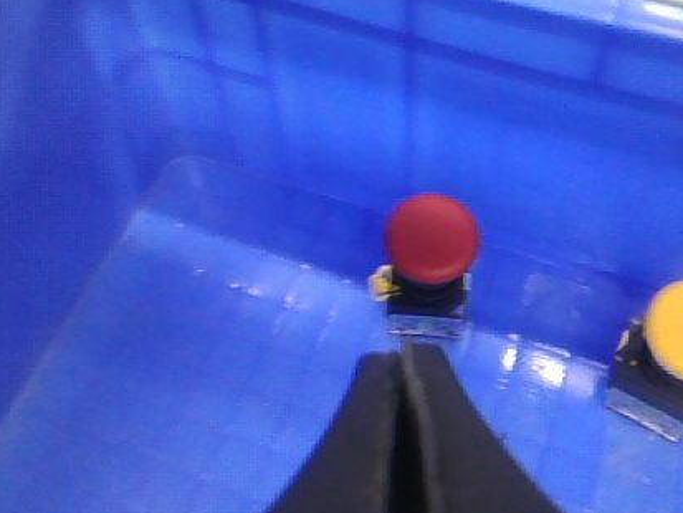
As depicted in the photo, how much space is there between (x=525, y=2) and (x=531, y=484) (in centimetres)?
21.2

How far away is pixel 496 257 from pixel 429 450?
0.31 m

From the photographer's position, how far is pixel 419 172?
0.36 meters

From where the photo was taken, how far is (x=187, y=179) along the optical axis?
0.42 meters

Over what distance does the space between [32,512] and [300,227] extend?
16.6 cm

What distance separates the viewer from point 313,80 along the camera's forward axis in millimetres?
336

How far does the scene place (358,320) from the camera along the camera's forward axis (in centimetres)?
38.1

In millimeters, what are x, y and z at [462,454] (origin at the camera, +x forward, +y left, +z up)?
(86, -12, -20)

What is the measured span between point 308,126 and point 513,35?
121mm

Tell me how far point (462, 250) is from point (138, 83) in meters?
0.17

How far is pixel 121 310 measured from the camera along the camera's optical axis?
15.29 inches

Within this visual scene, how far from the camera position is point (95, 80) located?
13.75 inches

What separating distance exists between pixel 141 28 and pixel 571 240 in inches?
8.30

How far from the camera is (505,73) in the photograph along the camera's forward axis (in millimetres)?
290

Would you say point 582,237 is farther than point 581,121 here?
Yes

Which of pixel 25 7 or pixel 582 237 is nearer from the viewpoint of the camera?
pixel 25 7

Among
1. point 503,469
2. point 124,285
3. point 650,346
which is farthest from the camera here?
point 124,285

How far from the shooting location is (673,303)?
0.29 meters

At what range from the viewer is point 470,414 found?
0.09 metres

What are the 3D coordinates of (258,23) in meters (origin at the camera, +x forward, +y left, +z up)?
(0.320, 0.033, 0.092)

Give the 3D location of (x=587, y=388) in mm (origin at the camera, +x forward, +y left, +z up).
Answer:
(360, -108, -58)

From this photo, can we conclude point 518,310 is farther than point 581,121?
Yes

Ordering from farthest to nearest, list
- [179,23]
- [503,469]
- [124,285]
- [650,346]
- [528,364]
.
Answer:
[124,285] → [528,364] → [179,23] → [650,346] → [503,469]
